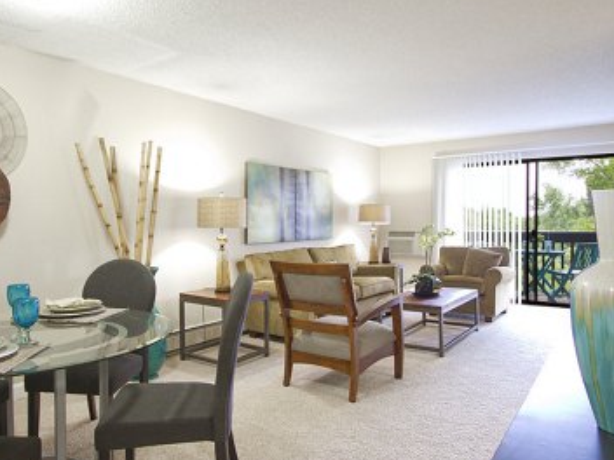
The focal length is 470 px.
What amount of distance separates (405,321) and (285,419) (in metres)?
2.85

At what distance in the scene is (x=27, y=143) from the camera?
3127 millimetres

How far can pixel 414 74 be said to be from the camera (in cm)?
381

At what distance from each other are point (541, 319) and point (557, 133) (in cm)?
246

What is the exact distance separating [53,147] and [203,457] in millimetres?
2373

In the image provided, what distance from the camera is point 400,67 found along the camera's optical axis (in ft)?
11.9

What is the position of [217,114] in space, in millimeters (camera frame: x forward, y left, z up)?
(4676, 918, 1176)

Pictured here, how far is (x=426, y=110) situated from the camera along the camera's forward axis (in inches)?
200

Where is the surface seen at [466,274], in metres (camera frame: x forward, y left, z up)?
(5.88, -1.95, -0.54)

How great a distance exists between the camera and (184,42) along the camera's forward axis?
306 centimetres

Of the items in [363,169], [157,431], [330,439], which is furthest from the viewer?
[363,169]

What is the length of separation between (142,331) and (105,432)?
0.40 m

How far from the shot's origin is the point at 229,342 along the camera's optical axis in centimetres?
174

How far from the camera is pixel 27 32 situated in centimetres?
284

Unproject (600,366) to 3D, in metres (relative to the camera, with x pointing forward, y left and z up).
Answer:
(1.01, -0.61, -0.28)

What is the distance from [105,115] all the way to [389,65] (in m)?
2.26

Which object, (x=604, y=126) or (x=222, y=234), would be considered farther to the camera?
(x=604, y=126)

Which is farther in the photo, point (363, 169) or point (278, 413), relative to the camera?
point (363, 169)

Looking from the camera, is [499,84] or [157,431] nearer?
[157,431]

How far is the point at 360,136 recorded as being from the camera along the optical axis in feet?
22.1

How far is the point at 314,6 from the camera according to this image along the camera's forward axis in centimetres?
257

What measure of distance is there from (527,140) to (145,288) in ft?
18.5

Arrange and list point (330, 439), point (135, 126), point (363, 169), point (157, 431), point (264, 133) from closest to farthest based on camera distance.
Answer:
point (157, 431), point (330, 439), point (135, 126), point (264, 133), point (363, 169)
